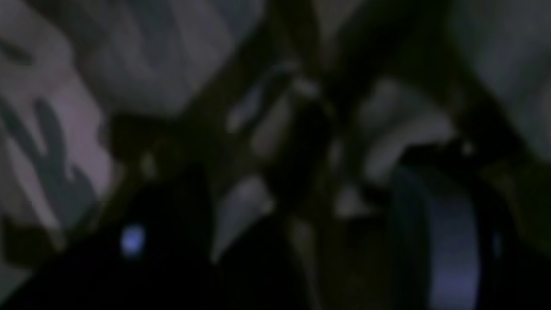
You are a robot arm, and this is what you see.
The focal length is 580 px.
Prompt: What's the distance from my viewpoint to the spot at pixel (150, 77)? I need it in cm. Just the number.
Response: 13.2

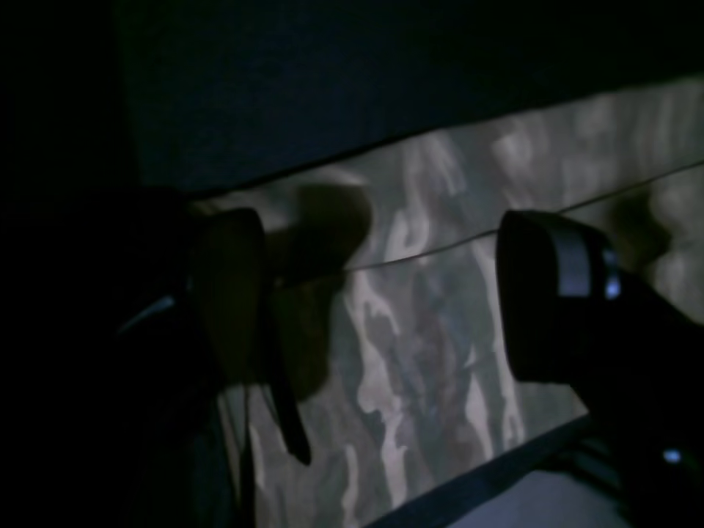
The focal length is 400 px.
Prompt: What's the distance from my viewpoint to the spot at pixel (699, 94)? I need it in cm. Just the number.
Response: 25.6

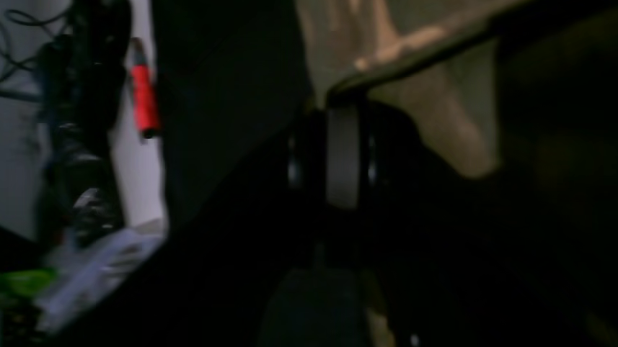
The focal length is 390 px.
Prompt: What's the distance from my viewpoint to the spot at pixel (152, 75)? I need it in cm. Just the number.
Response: 36.2

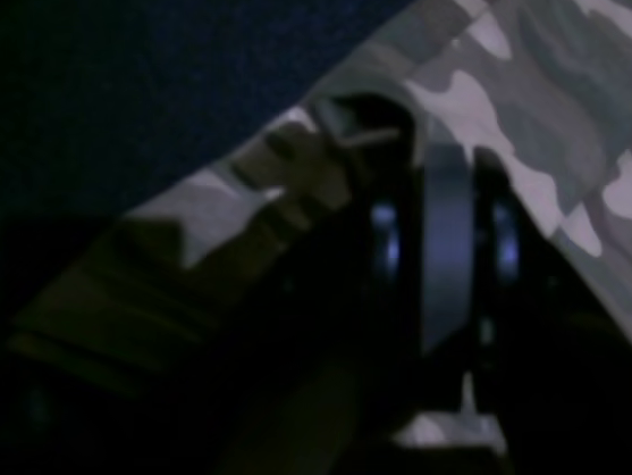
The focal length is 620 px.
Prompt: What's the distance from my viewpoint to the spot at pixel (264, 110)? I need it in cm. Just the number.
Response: 18.5

